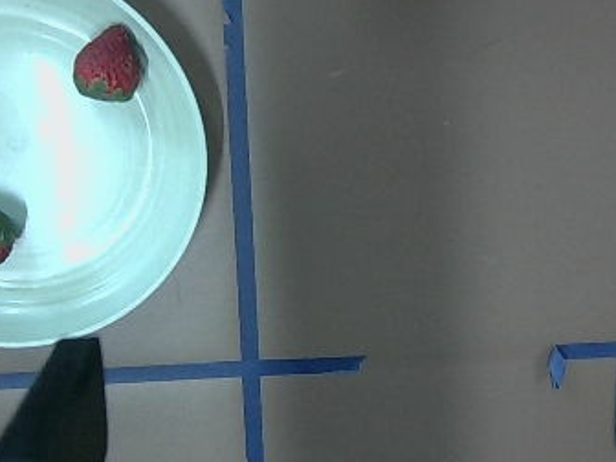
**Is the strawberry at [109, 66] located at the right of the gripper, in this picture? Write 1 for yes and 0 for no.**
0

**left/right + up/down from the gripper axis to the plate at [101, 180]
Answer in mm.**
116 millimetres to the left, then 32 millimetres down

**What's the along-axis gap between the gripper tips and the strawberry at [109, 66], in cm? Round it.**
24 centimetres

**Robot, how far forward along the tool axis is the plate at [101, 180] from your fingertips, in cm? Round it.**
27 centimetres

